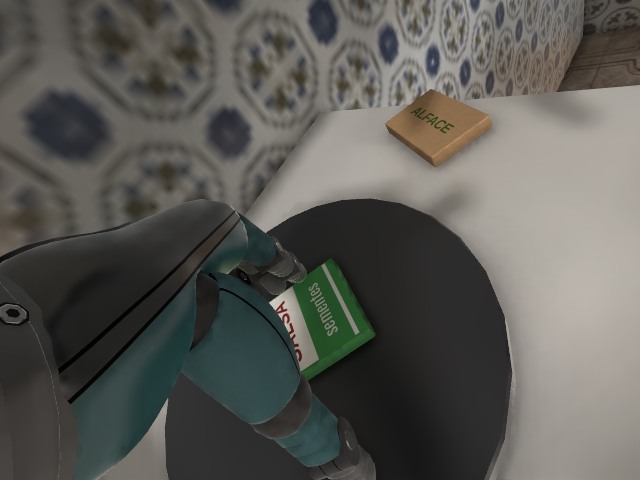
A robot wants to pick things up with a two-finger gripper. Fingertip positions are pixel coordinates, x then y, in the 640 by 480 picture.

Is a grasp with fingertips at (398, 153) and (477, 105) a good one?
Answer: Yes

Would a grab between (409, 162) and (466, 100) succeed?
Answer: Yes

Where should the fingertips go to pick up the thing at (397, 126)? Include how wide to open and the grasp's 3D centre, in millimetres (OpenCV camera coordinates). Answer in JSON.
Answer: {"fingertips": [[398, 153], [470, 101]], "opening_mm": 83, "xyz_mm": [113, -111, 320]}

